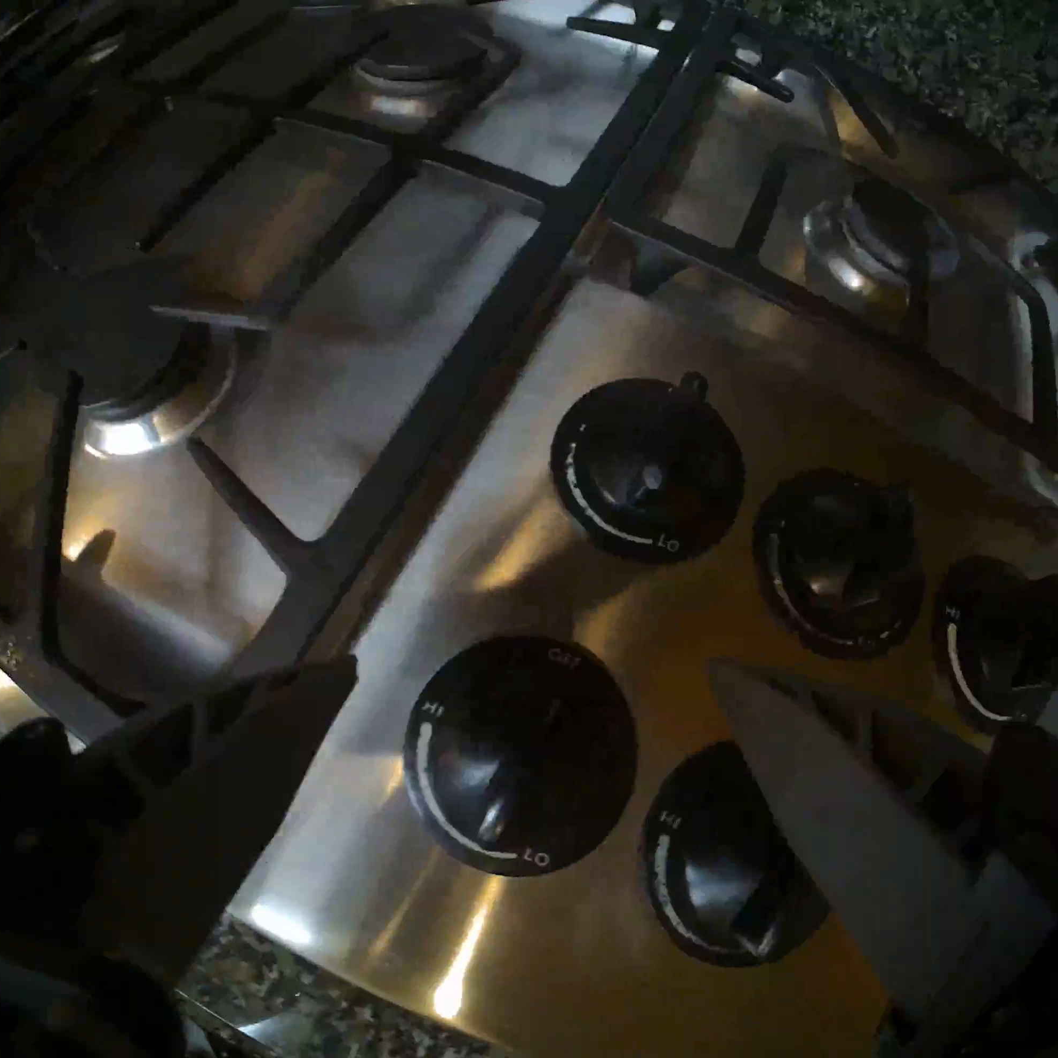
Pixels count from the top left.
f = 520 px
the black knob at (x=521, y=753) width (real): 7 cm.
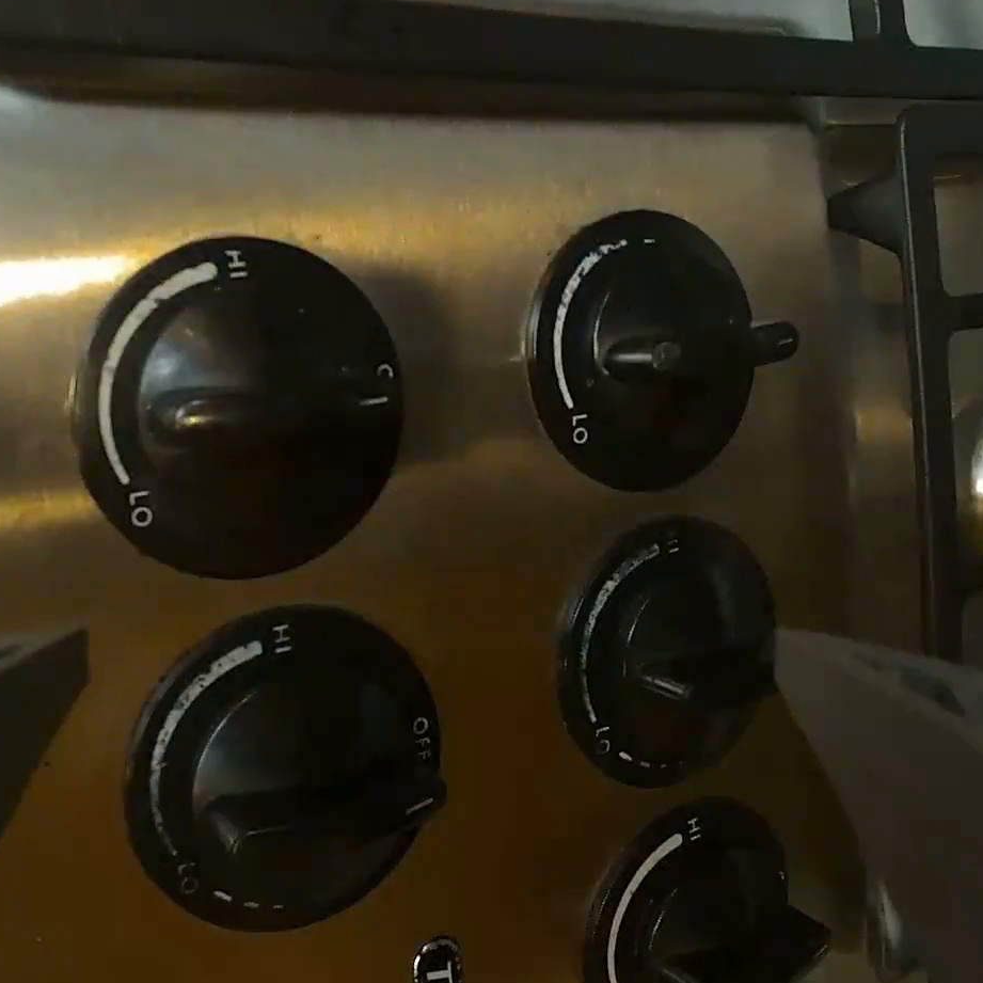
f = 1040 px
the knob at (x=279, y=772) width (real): 7 cm.
